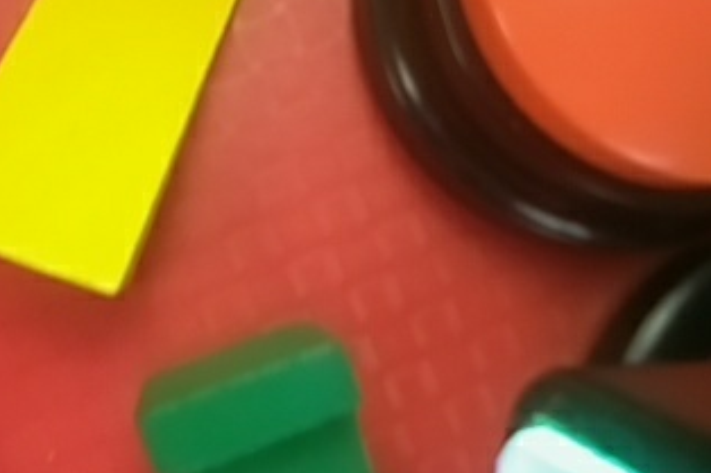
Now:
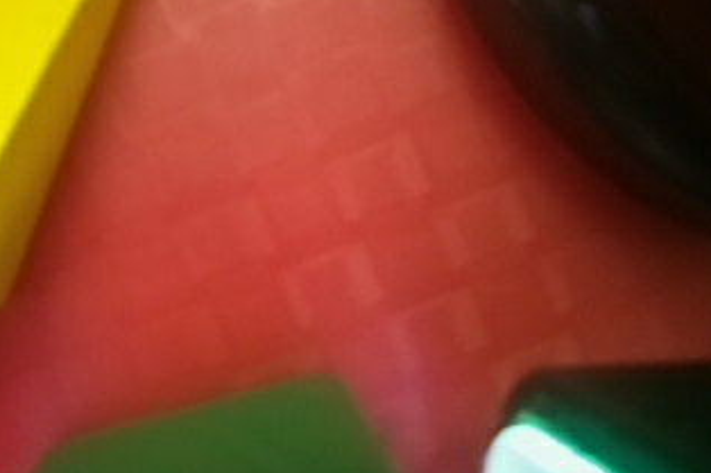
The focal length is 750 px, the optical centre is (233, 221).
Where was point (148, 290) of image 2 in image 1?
[210, 276]
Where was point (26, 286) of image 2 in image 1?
[139, 275]
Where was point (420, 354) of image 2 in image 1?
[366, 310]
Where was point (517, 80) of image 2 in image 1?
[414, 154]
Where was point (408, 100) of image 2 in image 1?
[355, 166]
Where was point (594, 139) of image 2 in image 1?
[456, 185]
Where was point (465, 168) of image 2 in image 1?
[388, 203]
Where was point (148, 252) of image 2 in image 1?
[210, 254]
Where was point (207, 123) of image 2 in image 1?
[242, 180]
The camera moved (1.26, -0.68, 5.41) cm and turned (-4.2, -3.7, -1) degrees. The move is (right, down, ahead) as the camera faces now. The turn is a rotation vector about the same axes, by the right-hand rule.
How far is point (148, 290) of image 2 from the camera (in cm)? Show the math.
Match in image 1: (210, 276)
Lens distortion: small
Without the rotation = (210, 276) rotated by (4.2, 3.7, 1) degrees = (258, 221)
Shift in x = 258 − 148 = 110 px
Pixels from centre = 258 − 233 = 25 px
Depth = (focal length × move right − pixels from centre × move ahead) / shift = (750 × 1.26 − 25 × 5.41) / 110 = (945 − 135.25) / 110 = 809.75 / 110 = 7.4 cm
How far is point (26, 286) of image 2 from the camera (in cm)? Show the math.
Match in image 1: (139, 275)
Lens distortion: small
Without the rotation = (139, 275) rotated by (4.2, 3.7, 1) degrees = (188, 219)
Shift in x = 188 − 26 = 162 px
Pixels from centre = 188 − 233 = -45 px
Depth = (focal length × move right − pixels from centre × move ahead) / shift = (750 × 1.26 − (-45) × 5.41) / 162 = (945 − (-243.45)) / 162 = 1188.45 / 162 = 7.3 cm
